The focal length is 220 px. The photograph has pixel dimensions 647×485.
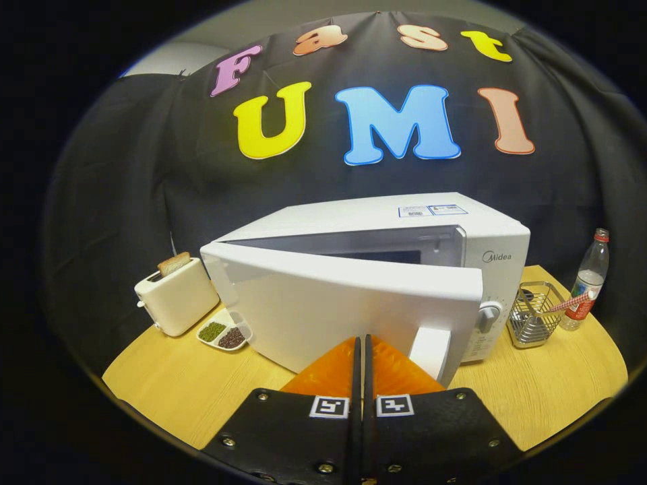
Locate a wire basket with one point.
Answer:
[536, 313]

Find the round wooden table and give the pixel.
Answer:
[561,397]

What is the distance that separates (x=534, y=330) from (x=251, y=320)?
41.5 cm

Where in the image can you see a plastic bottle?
(589, 279)

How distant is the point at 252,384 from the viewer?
0.926 ft

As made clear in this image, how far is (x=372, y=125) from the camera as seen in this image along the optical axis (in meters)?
0.56

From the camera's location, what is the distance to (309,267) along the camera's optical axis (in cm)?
15.7

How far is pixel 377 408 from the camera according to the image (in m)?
0.06

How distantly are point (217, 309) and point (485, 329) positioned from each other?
2.089ft

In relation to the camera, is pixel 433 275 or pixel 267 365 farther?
pixel 267 365

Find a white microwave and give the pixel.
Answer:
(399, 222)

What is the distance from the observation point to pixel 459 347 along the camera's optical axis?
109 millimetres

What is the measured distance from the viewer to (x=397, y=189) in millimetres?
612

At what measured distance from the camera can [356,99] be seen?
0.55 metres

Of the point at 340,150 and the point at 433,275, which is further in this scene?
the point at 340,150

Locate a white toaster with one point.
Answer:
(175, 296)

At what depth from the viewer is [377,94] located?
1.711ft

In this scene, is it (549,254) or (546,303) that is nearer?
(546,303)

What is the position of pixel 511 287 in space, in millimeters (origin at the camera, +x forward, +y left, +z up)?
(156, -185, -51)

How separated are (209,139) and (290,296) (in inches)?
34.43

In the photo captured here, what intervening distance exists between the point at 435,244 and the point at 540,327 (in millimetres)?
257

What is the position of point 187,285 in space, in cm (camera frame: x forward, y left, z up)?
(49.2, 36.4, -12.2)
